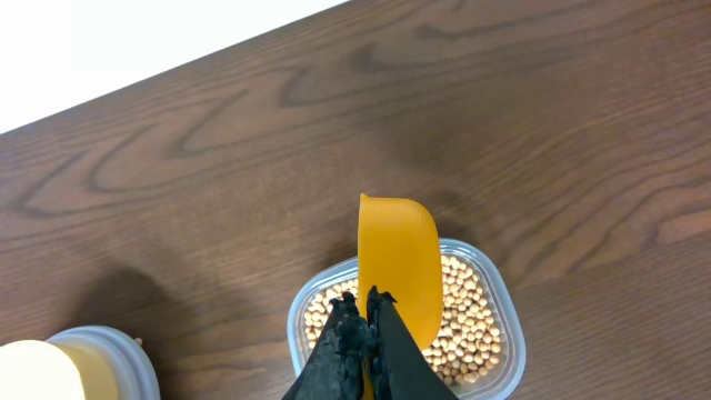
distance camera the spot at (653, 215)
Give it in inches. 12.6
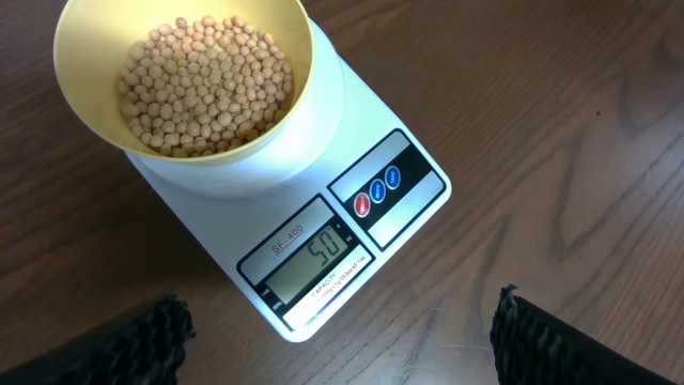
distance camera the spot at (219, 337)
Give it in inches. 8.3
